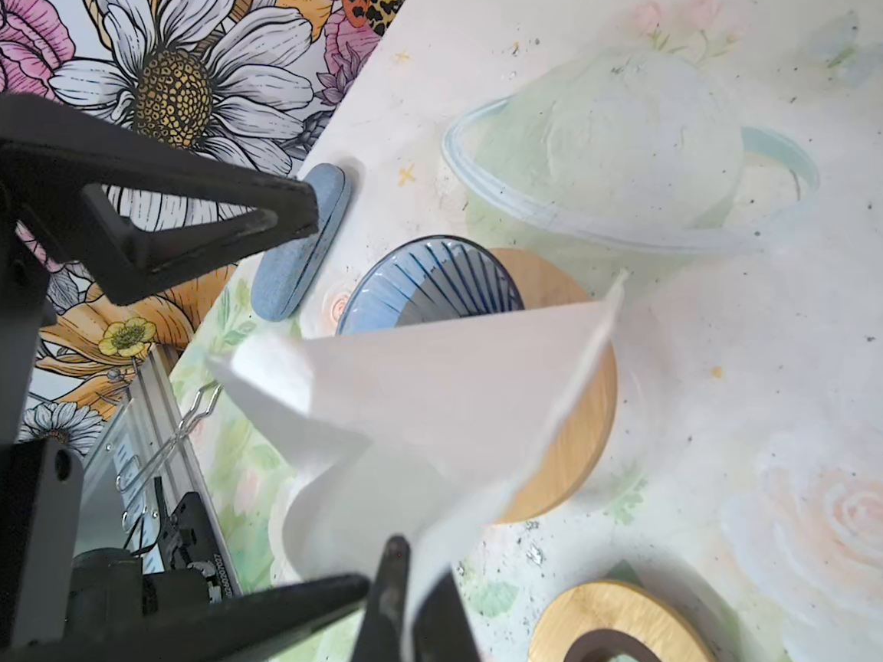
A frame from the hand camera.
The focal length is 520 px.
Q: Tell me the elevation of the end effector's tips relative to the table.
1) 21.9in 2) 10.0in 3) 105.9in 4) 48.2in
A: 2) 10.0in
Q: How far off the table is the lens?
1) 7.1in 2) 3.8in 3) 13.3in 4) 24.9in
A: 3) 13.3in
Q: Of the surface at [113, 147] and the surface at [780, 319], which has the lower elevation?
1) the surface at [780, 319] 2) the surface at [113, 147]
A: 1) the surface at [780, 319]
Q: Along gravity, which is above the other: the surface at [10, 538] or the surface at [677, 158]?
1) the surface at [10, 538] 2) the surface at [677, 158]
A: 1) the surface at [10, 538]
